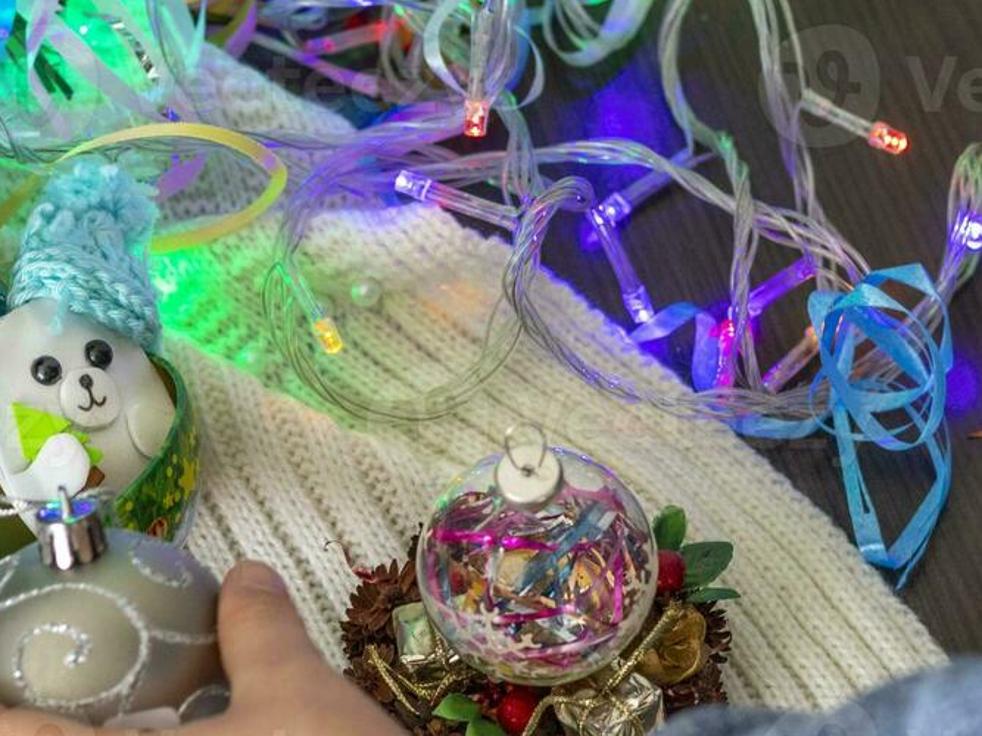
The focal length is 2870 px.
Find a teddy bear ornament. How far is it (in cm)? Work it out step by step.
Position in the image: (74, 345)
Endpoints: (36, 527), (99, 165)
Apparent span = √((99 − 36)² + (527 − 165)²) = 367 px
Real span ≈ 8.6 cm
Depth = focal length × real span / apparent span = 2870 × 8.6 / 367 = 67.3 cm
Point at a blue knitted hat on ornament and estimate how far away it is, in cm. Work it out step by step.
Position in the image: (92, 250)
Endpoints: (65, 165), (150, 352)
Apparent span = √((150 − 65)² + (352 − 165)²) = 205 px
Real span ≈ 4.9 cm
Depth = focal length × real span / apparent span = 2870 × 4.9 / 205 = 68.6 cm
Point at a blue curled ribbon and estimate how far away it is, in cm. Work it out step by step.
Position in the image: (878, 402)
Endpoints: (869, 274), (898, 586)
Apparent span = √((898 − 869)² + (586 − 274)²) = 313 px
Real span ≈ 7.7 cm
Depth = focal length × real span / apparent span = 2870 × 7.7 / 313 = 70.6 cm
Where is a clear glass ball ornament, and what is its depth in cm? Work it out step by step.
Position in the image: (538, 563)
Endpoints: (521, 426), (551, 683)
Apparent span = √((551 − 521)² + (683 − 426)²) = 259 px
Real span ≈ 5.7 cm
Depth = focal length × real span / apparent span = 2870 × 5.7 / 259 = 63.2 cm
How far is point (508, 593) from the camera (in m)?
0.627
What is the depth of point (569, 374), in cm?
73.7
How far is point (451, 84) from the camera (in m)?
0.767
